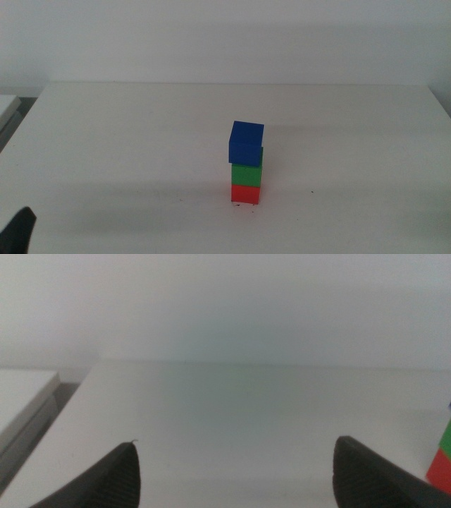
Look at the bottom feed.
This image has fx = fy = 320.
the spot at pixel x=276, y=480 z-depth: 37.7 centimeters
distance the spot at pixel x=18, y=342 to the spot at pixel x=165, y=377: 29.0 centimeters
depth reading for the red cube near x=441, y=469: 37.1 centimeters
